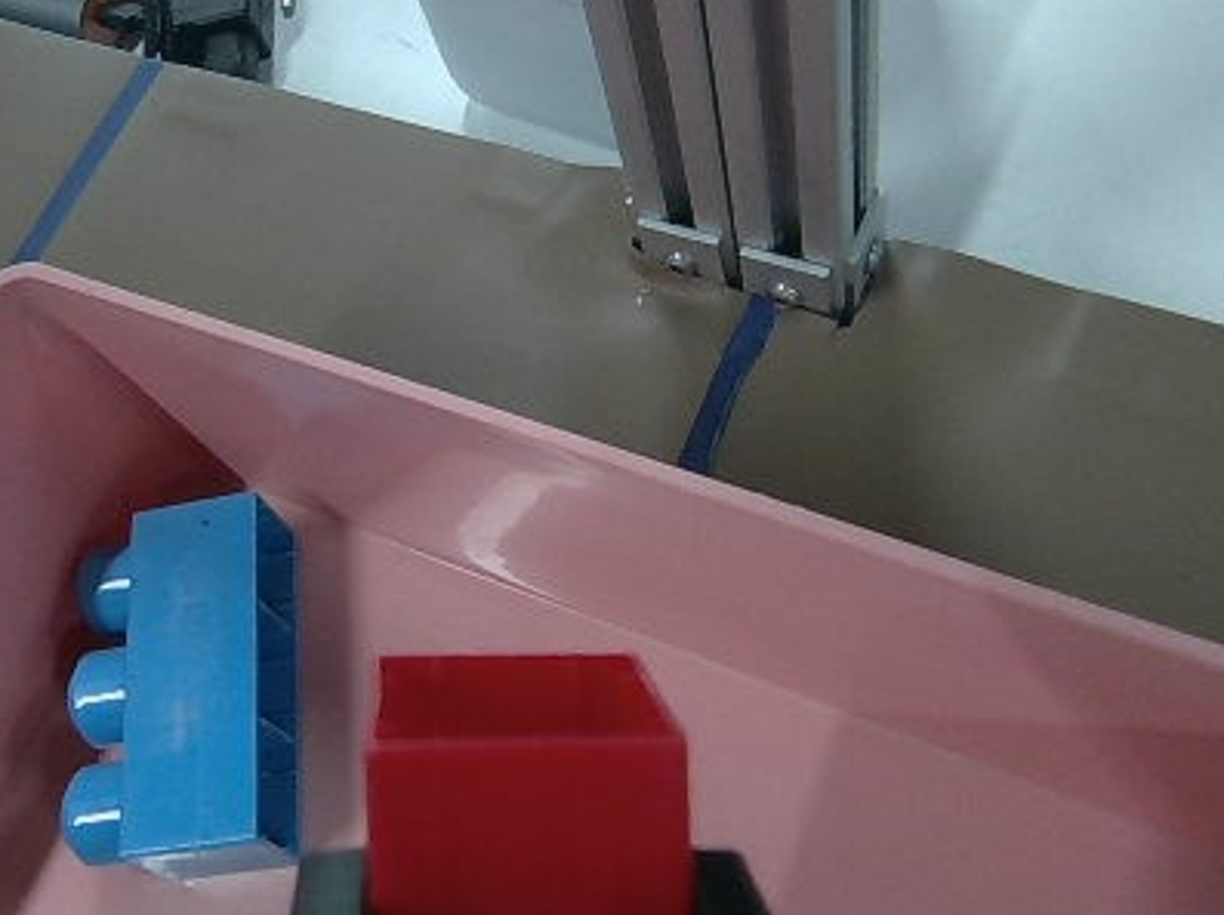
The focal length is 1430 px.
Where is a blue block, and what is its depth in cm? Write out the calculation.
Pixel: (195, 707)
Endpoints: (72, 685), (297, 685)
Size in the image = 297 − 72 = 225 px
True size ≈ 6.0 cm
Distance from the camera = focal length × true size / size in the image = 1430 × 6.0 / 225 = 38.1 cm
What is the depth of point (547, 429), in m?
0.30
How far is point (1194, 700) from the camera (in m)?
0.26
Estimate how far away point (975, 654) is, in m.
0.29
